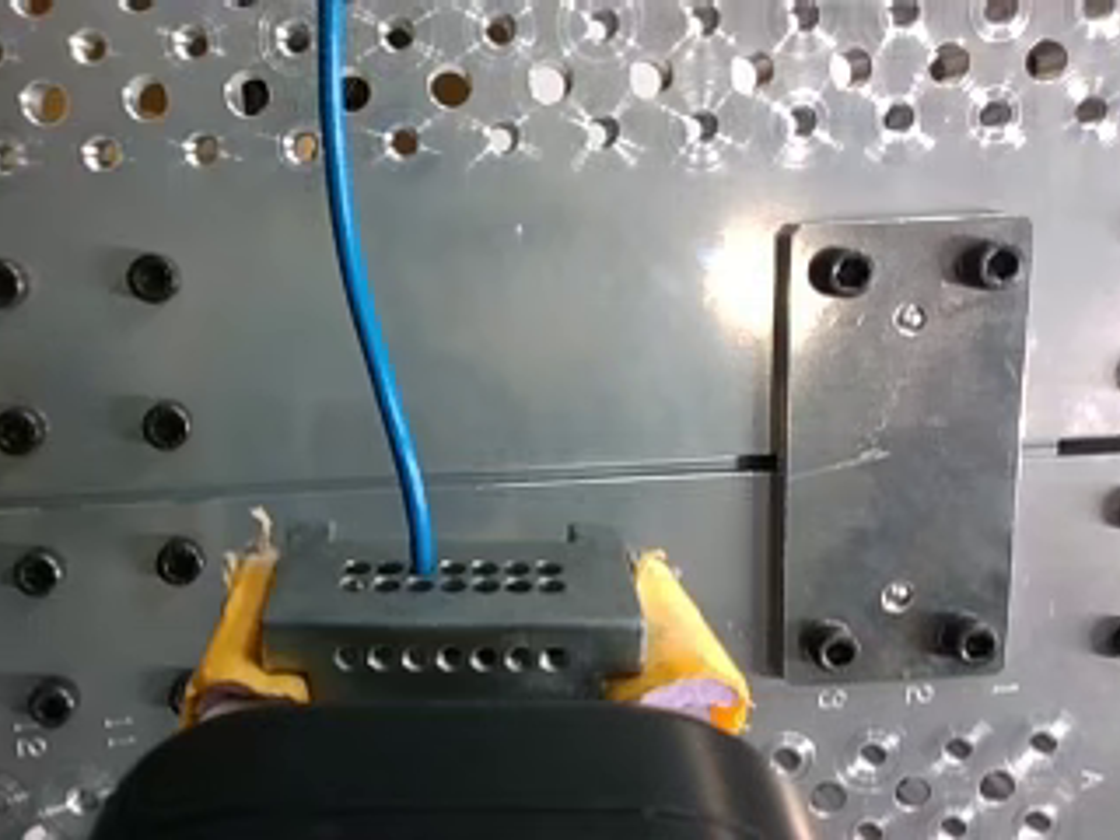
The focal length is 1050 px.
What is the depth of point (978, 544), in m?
0.229
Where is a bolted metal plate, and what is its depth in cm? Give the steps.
Location: (901, 442)
Edges: (903, 218), (903, 677)
Span in pixels = 677 - 218 = 459 px
True span ≈ 9.9 cm
Depth = focal length × true span / span in pixels = 1050 × 9.9 / 459 = 22.6 cm
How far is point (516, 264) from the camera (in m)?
0.218
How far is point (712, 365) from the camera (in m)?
0.224
